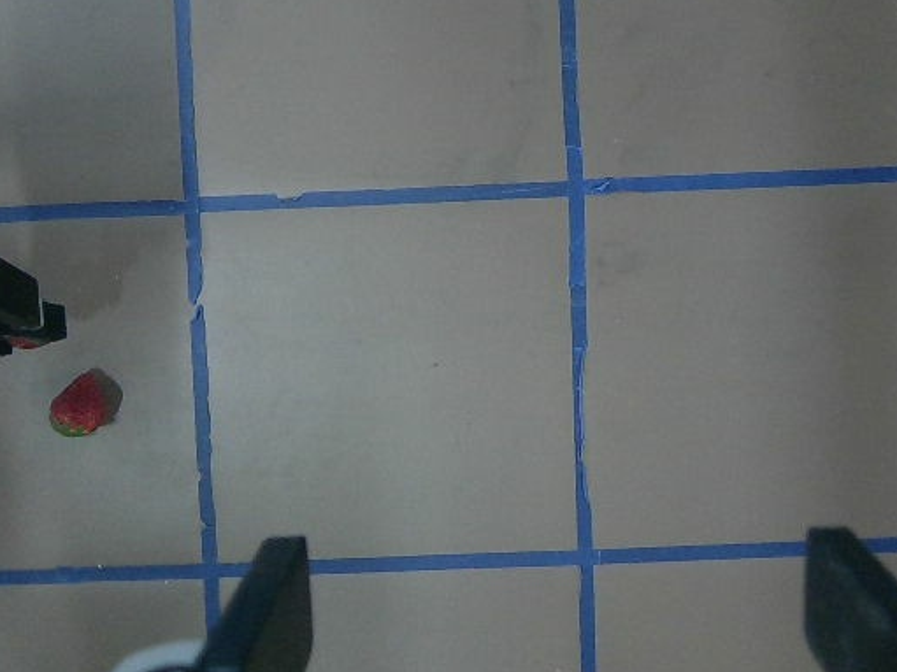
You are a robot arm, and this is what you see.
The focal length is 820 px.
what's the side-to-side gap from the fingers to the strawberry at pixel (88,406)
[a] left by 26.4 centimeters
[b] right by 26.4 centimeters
a
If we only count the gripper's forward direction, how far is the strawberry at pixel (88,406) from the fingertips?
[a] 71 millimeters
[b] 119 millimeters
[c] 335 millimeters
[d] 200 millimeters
c
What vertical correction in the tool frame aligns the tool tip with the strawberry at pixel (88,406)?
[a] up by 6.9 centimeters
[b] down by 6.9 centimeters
b
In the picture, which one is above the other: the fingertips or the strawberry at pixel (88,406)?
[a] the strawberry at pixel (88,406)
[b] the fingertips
a
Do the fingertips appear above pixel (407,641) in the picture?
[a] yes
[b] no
a
